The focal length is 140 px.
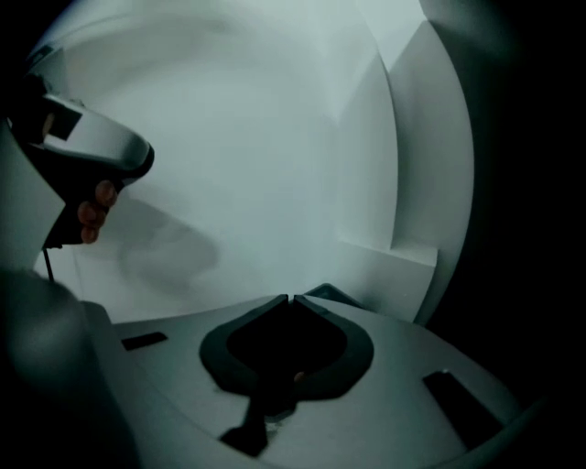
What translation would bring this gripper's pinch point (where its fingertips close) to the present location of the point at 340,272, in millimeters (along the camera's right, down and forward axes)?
(142, 69, 268)

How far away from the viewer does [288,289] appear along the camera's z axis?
0.343m

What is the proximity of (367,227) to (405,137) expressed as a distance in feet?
0.801

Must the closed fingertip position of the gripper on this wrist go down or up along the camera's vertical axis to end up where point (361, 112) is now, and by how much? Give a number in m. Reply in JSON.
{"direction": "up", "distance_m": 0.327}

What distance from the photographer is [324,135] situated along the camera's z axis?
0.980 feet

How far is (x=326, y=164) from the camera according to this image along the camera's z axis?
0.318 m

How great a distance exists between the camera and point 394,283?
260mm

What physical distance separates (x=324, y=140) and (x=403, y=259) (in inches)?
12.91

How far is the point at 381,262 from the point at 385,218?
3.97 inches

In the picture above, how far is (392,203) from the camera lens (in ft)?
0.845

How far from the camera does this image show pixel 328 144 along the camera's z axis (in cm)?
30.7

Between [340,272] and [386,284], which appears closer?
[386,284]

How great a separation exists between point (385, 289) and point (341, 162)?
0.328 m

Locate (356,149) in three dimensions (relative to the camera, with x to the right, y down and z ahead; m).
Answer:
(0.150, -0.189, 0.283)

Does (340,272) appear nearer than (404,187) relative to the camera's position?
No

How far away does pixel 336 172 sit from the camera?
333 millimetres

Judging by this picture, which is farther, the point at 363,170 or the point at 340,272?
the point at 340,272

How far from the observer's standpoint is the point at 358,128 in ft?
0.864

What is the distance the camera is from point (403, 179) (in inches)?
10.80

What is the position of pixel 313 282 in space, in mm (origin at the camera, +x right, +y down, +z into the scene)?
(60, 151, 380)

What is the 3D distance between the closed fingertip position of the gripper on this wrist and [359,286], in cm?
30.6

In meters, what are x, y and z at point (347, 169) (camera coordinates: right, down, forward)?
(0.135, -0.148, 0.313)

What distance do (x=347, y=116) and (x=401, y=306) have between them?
46.8cm

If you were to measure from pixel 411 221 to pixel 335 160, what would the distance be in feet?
0.807
